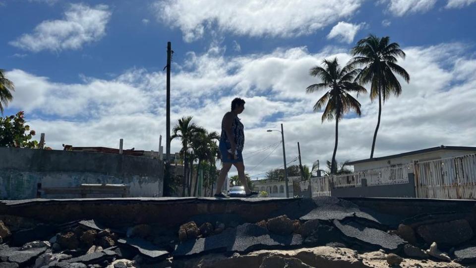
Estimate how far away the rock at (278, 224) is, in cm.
495.3
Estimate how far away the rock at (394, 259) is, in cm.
415.2
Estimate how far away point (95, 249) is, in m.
4.855
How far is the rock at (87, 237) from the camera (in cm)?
505.9
